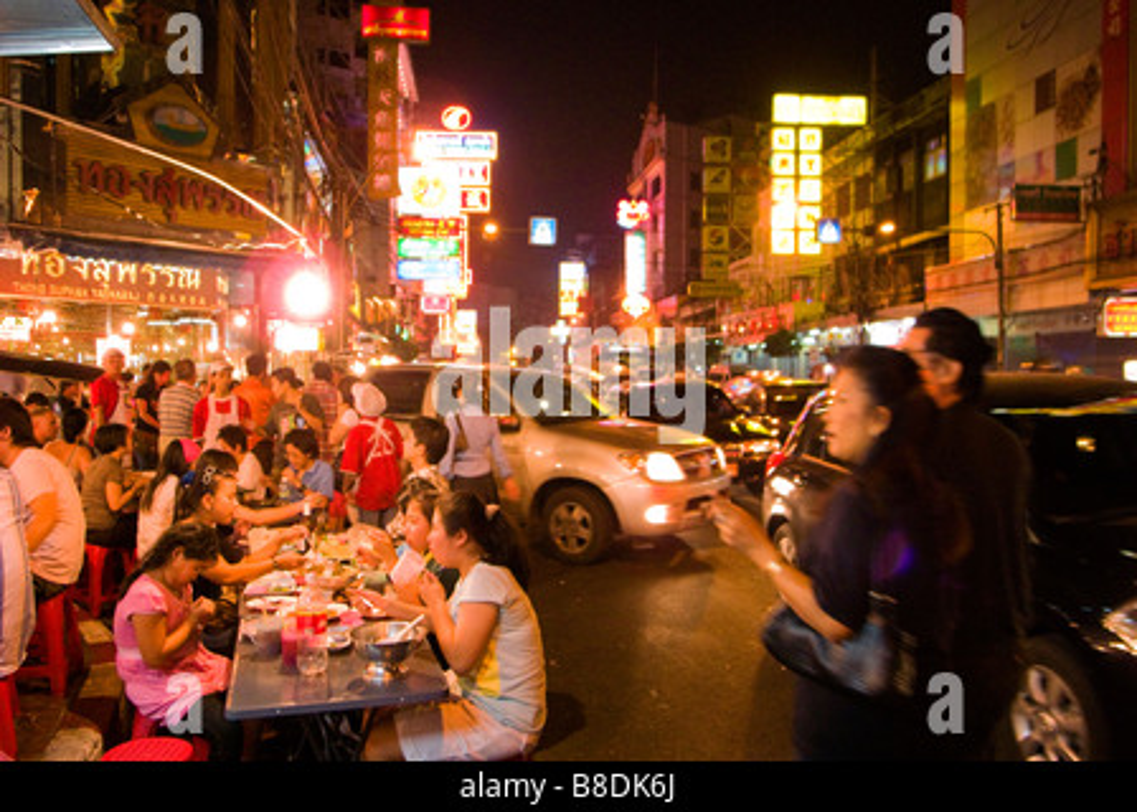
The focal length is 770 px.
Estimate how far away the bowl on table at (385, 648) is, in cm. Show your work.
Edges: (353, 637), (425, 637)
Actual span ≈ 30.0 cm
Span in the image = 425 - 353 = 72 px
Depth = focal length * actual span / span in the image = 770 * 30.0 / 72 = 320.8 cm
